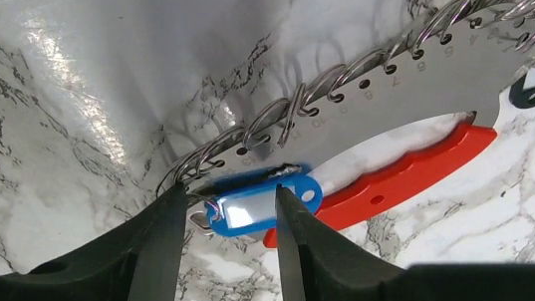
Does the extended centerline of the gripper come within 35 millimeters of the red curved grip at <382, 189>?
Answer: no
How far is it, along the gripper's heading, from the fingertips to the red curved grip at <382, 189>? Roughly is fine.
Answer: about 2 centimeters
